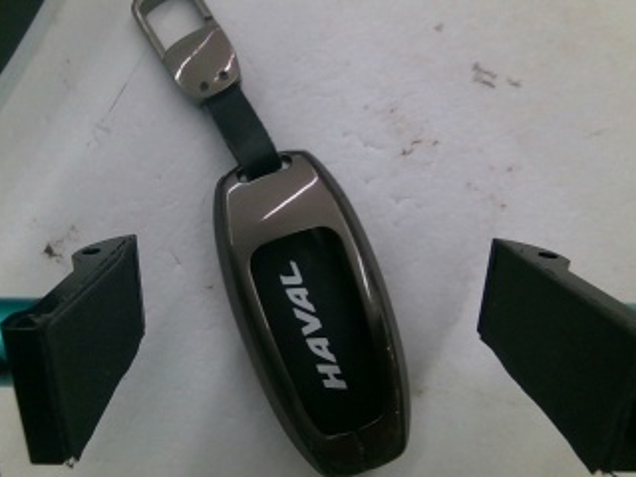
(1) Across, is the black strap located at [245, 136] bigger than 1 in?
Solution: No
(2) How far do you reckon the black strap located at [245, 136] is from the dark metallic car key fob located at [307, 295]?
Solution: 1.9 in
